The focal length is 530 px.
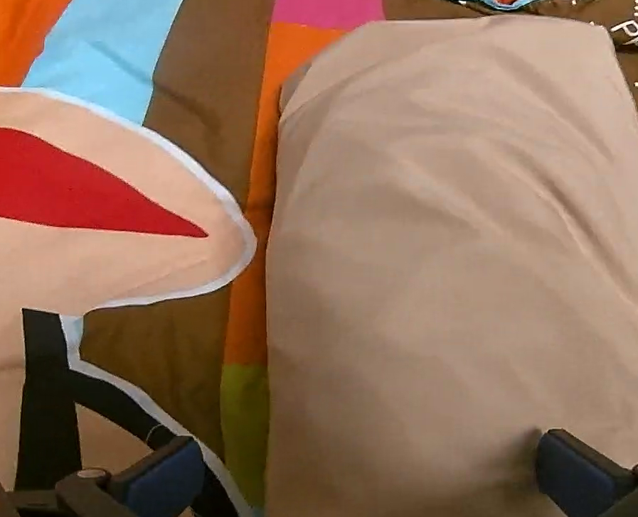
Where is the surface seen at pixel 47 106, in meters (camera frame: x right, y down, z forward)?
(-0.157, -0.090, 0.267)

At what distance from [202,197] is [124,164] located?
1.86 inches

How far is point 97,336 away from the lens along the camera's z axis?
0.22 m

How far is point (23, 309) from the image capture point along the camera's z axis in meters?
0.21

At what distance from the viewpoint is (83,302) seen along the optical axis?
225 mm

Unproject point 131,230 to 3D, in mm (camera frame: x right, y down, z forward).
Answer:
(-94, -15, 255)

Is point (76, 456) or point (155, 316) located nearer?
point (76, 456)

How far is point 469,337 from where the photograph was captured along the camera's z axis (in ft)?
0.50

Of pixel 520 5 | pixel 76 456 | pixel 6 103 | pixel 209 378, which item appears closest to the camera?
pixel 76 456

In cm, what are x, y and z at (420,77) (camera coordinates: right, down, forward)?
(4.2, -7.9, 21.8)

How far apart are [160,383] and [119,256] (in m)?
0.07

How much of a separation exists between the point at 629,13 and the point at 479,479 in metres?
0.44

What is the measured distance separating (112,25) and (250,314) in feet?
0.75

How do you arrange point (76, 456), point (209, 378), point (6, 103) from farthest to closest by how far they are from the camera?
1. point (6, 103)
2. point (209, 378)
3. point (76, 456)

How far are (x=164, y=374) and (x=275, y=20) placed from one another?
0.890 feet

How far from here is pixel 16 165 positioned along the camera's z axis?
0.24 metres

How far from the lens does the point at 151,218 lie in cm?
26.2

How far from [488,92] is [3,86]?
0.898 feet

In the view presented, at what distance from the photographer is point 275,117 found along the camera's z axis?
0.31m

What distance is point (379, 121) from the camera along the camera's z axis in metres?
0.20

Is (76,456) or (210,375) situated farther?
(210,375)

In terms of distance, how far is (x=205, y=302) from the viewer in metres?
0.25

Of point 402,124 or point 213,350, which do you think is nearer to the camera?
point 402,124
